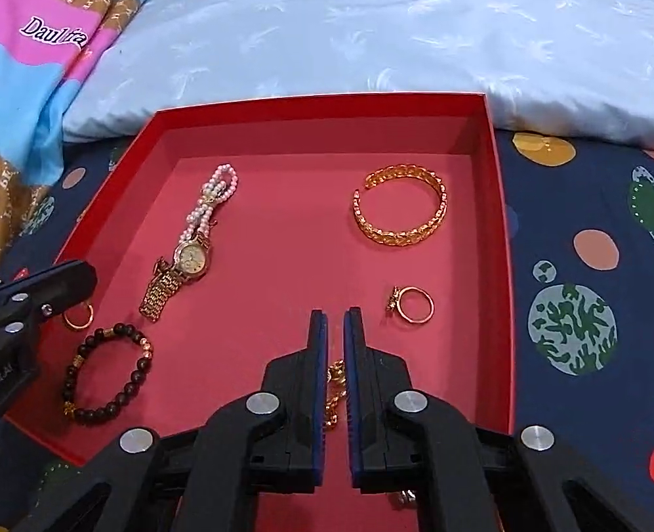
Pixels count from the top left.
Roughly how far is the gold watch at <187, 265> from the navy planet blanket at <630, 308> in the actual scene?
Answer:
That's roughly 25.5 cm.
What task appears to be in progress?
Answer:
Picking up or arranging jewellery.
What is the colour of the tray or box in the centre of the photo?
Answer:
The tray or box is red.
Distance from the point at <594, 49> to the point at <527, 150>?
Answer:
My estimate is 14.6 cm.
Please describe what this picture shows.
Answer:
Black gripper jaws extend over a shallow open box holding several pieces of jewellery, which rests on dark patterned fabric.
